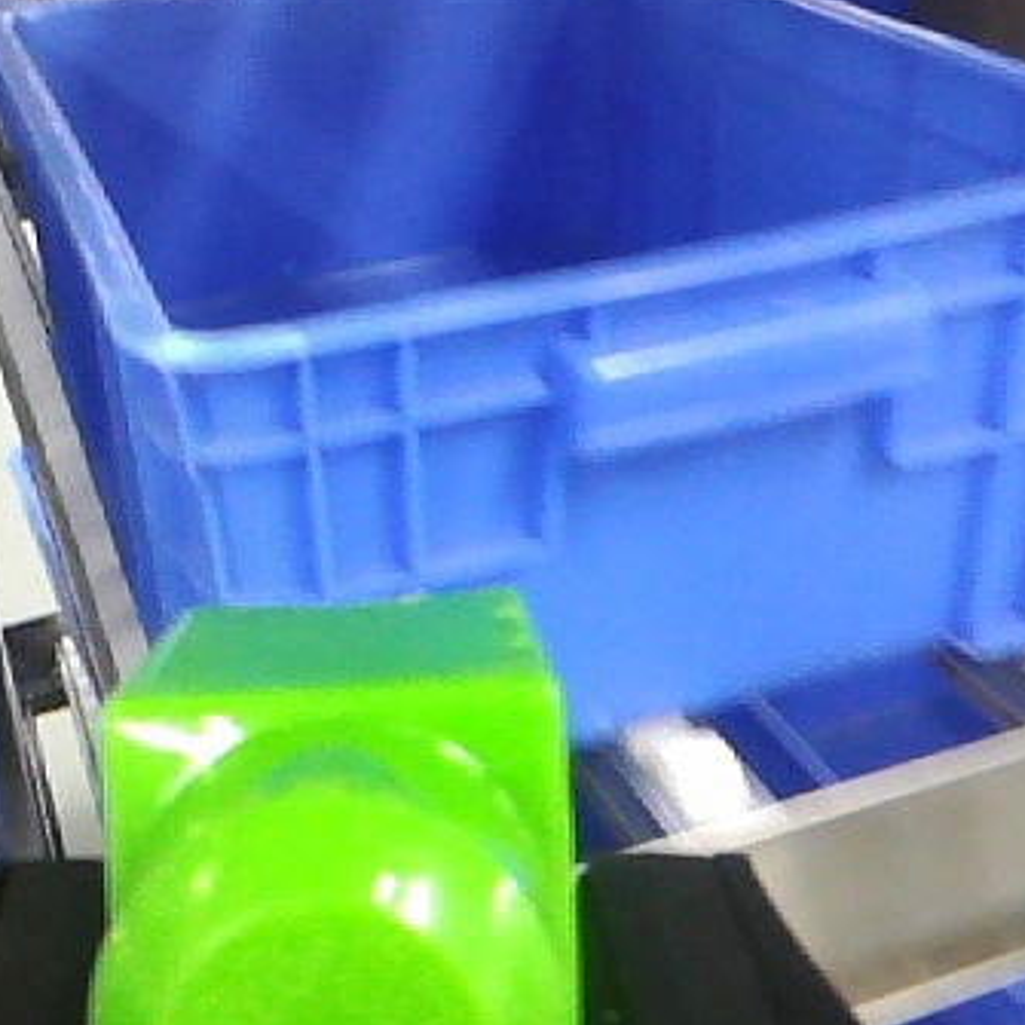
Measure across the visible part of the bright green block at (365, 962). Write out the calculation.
Actual size ≈ 2.8 cm
Opposite edges: (99, 972), (573, 956)
Apparent size = √((573 − 99)² + (972 − 956)²) = 474 px
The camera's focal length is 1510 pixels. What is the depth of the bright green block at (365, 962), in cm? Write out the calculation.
Depth = focal length × actual size ÷ apparent size = 1510 × 2.8 ÷ 474 = 8.9 cm
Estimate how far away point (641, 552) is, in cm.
43.3
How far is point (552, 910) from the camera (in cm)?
9.3
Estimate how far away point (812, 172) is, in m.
0.601
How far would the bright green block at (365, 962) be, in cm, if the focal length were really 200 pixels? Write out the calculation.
Depth = focal length × actual size ÷ apparent size = 200 × 2.8 ÷ 474 = 1.2 cm
